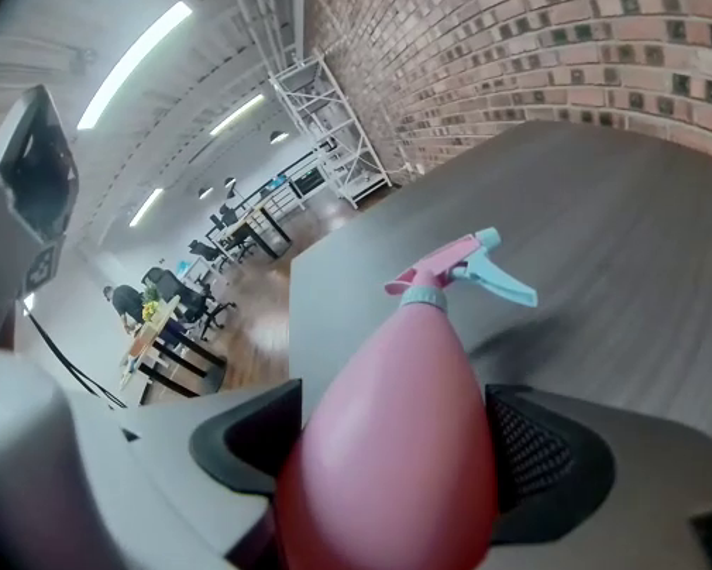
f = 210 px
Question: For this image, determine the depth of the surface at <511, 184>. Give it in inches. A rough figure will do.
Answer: Estimated at 10 inches.

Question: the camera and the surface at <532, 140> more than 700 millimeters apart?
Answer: No

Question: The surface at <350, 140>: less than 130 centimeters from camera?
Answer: No

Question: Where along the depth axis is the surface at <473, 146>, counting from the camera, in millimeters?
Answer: It's 874 millimeters away.

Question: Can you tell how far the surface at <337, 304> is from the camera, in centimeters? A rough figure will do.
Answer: Looks like 30 centimeters.

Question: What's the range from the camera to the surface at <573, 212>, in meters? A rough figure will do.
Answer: That's 0.16 meters.

